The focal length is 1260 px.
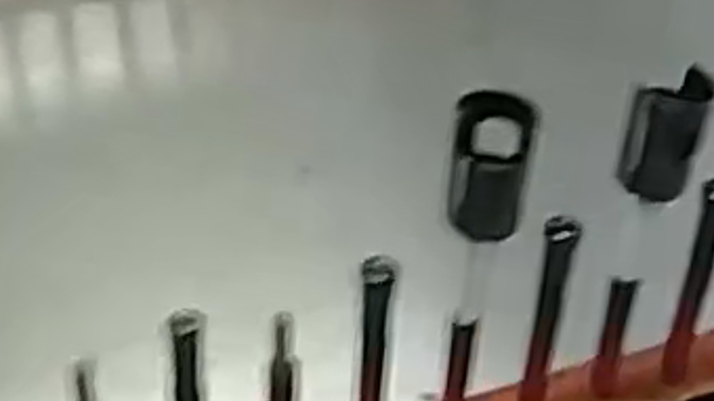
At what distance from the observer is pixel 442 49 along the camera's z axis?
4.393 ft

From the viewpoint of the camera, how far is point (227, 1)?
4.114 feet

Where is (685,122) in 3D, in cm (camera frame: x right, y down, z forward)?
(17.0, -4.0, 64.5)

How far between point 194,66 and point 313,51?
0.406 ft

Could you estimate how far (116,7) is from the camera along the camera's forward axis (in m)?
1.224

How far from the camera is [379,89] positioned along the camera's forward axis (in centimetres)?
133.6

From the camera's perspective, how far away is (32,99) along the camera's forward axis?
124.4 cm

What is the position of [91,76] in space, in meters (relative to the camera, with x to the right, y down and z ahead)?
(-0.260, -0.122, 1.254)

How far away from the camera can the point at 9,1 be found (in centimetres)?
118.1

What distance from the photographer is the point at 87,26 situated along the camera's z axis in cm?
122.6

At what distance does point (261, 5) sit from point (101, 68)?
168 mm

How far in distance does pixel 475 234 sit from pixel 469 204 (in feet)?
0.076

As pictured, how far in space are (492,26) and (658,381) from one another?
67.8 cm

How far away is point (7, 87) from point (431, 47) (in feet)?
1.413

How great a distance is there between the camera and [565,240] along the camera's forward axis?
0.673 metres

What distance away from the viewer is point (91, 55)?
4.080 feet

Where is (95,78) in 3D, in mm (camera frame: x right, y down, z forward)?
(-257, -120, 1256)
